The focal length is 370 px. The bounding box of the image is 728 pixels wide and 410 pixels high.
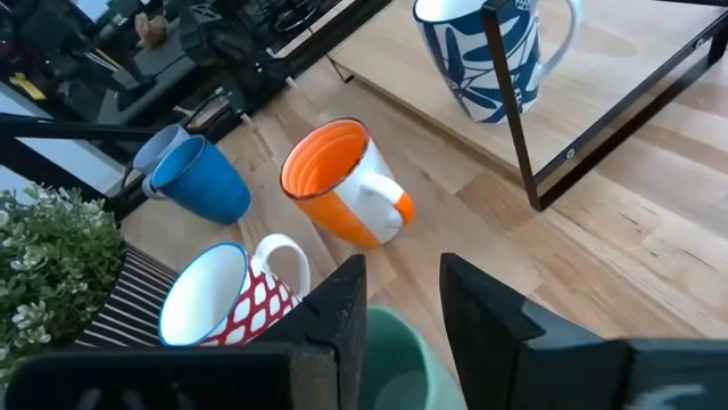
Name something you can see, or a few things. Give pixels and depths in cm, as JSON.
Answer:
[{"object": "green mug", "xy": [393, 365], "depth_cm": 25.5}, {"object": "orange mug", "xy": [341, 182], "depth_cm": 27.5}]

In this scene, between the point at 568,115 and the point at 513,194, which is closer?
the point at 568,115

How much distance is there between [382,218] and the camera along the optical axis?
31.9 centimetres

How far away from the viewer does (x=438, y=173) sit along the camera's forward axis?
0.378 metres

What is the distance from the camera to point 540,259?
277 millimetres

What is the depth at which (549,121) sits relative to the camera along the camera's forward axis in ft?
0.949

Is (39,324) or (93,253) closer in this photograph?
(39,324)

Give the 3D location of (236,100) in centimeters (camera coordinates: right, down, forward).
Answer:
(-25.3, -19.6, 68.6)

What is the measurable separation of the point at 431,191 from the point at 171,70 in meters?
0.820

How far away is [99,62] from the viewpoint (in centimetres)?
47.9

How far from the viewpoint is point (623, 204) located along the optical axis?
0.272m

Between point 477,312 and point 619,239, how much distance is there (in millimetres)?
239

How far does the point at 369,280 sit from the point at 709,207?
256mm

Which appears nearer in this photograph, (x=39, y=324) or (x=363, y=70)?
(x=39, y=324)

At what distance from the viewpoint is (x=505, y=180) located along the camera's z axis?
33.4 centimetres

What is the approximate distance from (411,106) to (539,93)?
13.1cm

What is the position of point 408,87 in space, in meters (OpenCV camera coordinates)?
(0.042, -0.134, 0.414)

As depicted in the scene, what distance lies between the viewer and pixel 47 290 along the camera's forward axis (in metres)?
0.273
